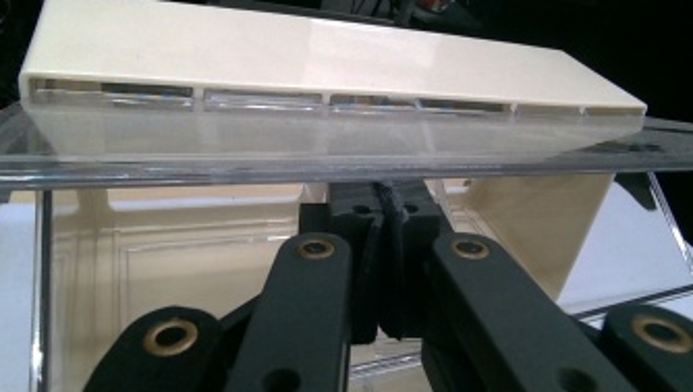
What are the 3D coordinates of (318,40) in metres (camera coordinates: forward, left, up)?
(0.185, 0.012, 0.065)

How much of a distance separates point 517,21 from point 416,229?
1432mm

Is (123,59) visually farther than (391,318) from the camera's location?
Yes

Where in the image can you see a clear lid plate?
(152, 160)

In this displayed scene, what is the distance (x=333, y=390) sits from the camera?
0.163ft

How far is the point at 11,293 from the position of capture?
32.1cm

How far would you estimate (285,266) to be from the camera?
0.07m

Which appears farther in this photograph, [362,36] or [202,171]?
[362,36]

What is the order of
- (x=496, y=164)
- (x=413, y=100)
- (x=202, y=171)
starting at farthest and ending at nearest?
(x=413, y=100), (x=496, y=164), (x=202, y=171)

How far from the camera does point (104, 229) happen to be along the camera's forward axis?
231mm

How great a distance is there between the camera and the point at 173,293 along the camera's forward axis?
21.9 cm

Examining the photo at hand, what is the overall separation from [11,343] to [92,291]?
0.15m

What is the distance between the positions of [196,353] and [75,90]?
0.287ft

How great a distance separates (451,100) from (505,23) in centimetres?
133.1

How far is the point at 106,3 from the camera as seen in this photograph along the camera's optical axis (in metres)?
0.16

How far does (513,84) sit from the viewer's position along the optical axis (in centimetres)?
20.3

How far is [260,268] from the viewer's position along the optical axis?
244 mm

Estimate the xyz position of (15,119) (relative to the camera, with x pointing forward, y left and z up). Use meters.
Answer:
(0.092, 0.070, 0.016)
